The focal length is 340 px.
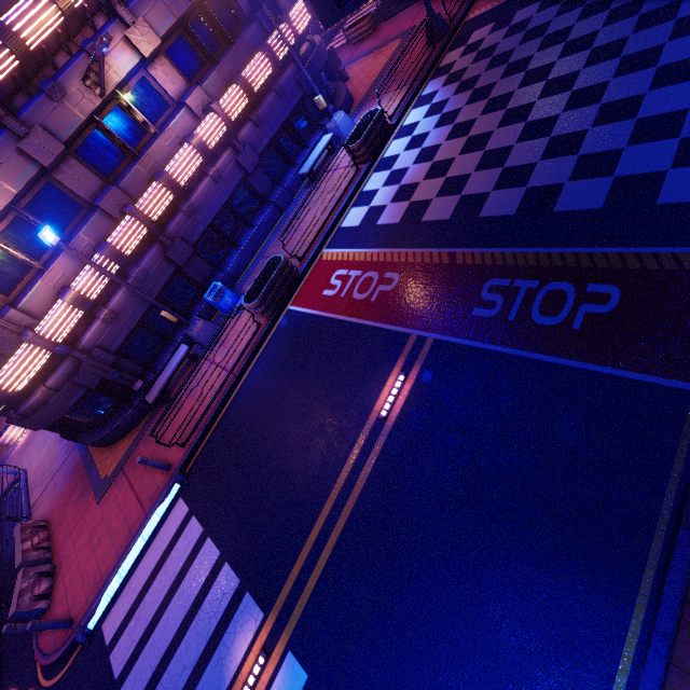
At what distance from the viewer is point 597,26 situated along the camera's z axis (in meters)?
10.5

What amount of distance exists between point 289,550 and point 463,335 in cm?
608

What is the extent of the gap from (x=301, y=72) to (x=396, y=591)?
19279mm

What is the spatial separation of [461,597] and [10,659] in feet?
50.5

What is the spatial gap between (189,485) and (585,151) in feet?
46.2

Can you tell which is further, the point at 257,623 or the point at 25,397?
the point at 25,397

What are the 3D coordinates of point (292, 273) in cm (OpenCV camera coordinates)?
(-191, -261, 1257)

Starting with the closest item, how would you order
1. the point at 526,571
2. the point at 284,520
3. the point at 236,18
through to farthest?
the point at 526,571 → the point at 284,520 → the point at 236,18

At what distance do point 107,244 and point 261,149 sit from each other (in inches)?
302

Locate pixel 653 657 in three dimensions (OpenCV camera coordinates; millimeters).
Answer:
(3564, 3601, 3980)

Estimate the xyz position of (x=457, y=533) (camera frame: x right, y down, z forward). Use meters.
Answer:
(1.92, 3.21, 5.89)

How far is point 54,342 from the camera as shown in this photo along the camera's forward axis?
10.8 metres

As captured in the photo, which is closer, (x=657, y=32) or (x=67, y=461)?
(x=657, y=32)

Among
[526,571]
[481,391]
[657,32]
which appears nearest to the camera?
[526,571]

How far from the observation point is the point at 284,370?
10742 mm

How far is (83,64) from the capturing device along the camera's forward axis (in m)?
10.6

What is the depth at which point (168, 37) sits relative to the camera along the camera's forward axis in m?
12.4

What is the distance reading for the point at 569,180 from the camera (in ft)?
27.0

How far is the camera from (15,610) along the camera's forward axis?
10.5 meters

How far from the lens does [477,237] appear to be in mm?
8984

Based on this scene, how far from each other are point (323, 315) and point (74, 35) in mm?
11237

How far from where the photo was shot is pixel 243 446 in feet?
32.9

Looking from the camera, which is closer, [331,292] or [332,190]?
[331,292]
